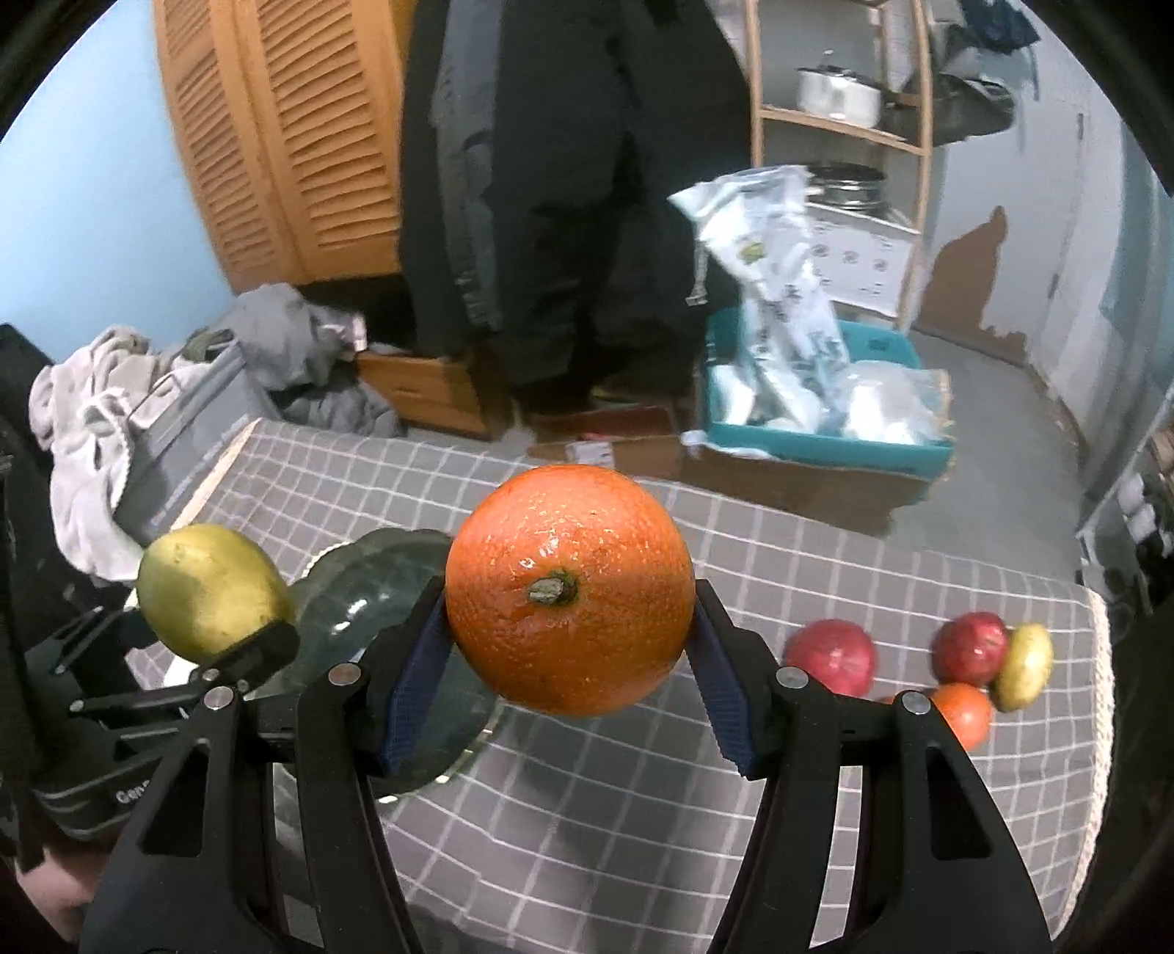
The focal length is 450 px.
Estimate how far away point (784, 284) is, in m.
0.52
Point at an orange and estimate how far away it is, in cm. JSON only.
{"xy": [569, 574], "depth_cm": 7.8}
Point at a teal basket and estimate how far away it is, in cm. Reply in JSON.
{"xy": [927, 461], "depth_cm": 44.5}
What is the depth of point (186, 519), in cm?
45.5
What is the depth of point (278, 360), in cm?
73.2
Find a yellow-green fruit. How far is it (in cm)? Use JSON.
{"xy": [210, 588], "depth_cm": 13.0}
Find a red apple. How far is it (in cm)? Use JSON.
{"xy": [833, 650], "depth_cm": 25.2}
